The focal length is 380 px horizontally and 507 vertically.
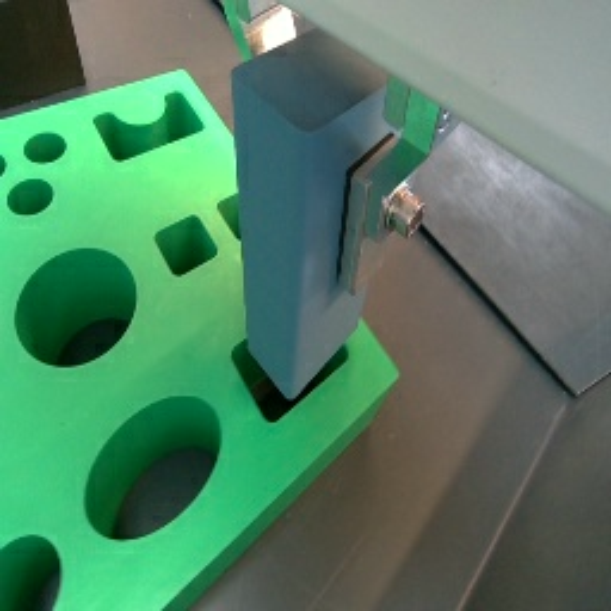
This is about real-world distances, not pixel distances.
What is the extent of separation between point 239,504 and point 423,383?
0.147m

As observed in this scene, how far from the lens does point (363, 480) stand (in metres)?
0.214

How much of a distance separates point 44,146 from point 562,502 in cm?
33.5

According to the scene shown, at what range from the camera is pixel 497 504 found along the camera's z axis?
220 mm

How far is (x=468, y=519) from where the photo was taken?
0.701ft

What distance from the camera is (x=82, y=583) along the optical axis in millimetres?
130

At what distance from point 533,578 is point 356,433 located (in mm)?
97

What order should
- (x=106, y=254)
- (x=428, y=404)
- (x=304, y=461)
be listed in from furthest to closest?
(x=428, y=404)
(x=106, y=254)
(x=304, y=461)

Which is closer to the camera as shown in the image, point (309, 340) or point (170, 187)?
point (309, 340)

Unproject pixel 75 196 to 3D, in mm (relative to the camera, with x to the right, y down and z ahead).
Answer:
(-124, -46, 206)

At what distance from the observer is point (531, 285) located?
0.276 m

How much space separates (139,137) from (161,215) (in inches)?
2.58

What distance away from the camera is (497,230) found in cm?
28.8

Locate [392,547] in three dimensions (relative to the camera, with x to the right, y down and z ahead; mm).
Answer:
(51, 97, 200)

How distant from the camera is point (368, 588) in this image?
190mm

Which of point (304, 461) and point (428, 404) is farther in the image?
point (428, 404)

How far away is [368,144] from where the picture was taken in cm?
11.2

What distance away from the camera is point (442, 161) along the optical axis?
308 millimetres

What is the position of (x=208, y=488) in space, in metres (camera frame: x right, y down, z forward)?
(-0.036, 0.055, 0.152)

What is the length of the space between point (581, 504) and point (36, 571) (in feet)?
0.840

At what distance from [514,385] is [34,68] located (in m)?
0.409

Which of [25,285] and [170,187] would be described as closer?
[25,285]

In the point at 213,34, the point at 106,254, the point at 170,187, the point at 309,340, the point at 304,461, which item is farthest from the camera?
the point at 213,34
